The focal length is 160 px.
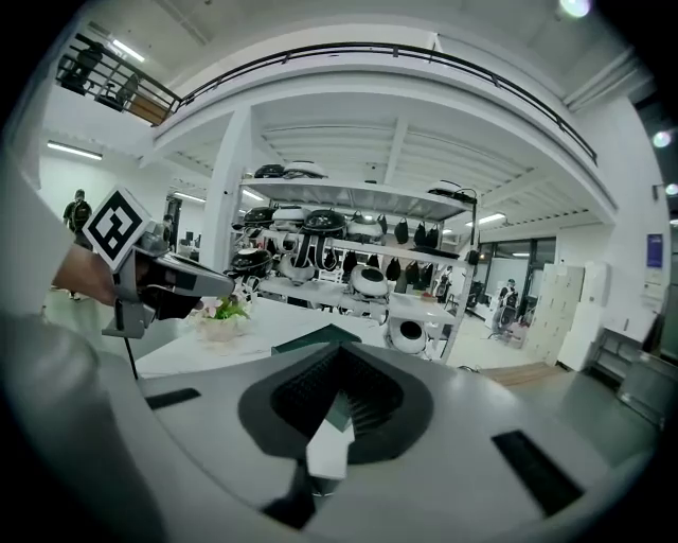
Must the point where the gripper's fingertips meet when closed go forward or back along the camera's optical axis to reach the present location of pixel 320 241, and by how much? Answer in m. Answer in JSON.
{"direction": "forward", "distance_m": 0.980}

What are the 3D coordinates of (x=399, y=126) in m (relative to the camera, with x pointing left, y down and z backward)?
(-0.621, -1.446, -1.324)

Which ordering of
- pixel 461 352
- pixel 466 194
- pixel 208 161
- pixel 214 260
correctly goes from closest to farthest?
pixel 466 194
pixel 214 260
pixel 461 352
pixel 208 161

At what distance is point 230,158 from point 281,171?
0.492 meters

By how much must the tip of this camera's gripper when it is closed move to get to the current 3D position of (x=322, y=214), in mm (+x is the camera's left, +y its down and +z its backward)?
(123, -406, -1003)

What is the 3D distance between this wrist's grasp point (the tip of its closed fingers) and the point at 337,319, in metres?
0.722

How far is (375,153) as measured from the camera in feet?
6.932

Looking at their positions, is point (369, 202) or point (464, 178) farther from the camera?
point (464, 178)

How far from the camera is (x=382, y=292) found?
1150 millimetres

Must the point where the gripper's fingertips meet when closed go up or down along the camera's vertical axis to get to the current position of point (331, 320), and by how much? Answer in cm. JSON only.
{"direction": "down", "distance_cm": 22.7}

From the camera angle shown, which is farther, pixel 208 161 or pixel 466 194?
pixel 208 161

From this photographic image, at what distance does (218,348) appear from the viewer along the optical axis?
1.340 ft

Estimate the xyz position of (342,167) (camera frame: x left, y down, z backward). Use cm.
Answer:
(-3.4, -178.5, -268.4)

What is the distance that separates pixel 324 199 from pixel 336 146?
123.4 centimetres

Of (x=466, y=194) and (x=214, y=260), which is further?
(x=214, y=260)

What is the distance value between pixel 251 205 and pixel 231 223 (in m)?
3.407

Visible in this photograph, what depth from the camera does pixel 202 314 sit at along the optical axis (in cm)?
39.7

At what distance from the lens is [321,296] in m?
1.185

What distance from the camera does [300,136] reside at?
75.15 inches

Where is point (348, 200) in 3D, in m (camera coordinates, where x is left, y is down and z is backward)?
(-0.070, -0.616, -1.497)

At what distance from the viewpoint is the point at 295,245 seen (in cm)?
113.2

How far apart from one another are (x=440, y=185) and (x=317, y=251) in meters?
1.066

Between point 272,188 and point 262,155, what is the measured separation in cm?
168.1

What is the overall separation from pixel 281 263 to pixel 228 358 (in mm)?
1122

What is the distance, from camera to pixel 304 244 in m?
1.110

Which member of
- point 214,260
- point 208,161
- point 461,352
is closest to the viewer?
point 214,260

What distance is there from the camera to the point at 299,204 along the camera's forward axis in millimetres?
1761
